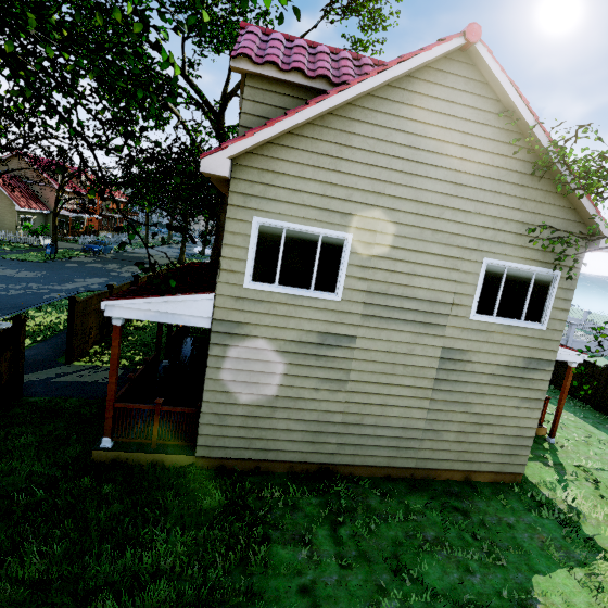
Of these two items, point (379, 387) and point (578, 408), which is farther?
point (578, 408)

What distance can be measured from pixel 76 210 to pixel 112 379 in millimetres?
50227

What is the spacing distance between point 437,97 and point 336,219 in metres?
3.11

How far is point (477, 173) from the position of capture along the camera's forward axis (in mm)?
6981

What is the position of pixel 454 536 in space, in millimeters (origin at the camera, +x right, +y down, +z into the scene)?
(2934, 4512, 6783)

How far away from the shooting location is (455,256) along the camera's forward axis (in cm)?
731

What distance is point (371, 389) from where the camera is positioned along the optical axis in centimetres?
773

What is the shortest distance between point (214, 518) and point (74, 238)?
48.8 meters

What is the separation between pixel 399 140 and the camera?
668cm

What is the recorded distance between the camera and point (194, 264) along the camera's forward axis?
13.4 metres

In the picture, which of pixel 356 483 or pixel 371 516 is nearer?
pixel 371 516

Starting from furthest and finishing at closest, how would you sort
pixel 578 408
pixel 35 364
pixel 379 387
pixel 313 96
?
pixel 578 408 → pixel 35 364 → pixel 379 387 → pixel 313 96

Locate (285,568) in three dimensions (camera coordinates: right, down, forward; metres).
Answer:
(-0.28, 4.11, 5.59)

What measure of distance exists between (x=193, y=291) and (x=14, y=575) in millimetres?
4770

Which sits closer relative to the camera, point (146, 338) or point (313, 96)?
point (313, 96)

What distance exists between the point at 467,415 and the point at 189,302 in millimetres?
6783

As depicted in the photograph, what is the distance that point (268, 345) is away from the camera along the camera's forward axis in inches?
286

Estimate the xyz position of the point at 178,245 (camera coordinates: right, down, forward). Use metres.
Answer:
(-23.91, -11.27, 67.50)

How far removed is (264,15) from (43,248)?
32474mm

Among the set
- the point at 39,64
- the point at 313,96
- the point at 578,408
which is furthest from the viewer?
the point at 578,408

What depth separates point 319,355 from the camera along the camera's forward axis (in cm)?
744

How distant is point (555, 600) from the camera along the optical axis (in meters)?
5.75

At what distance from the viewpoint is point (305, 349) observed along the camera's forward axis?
7361mm
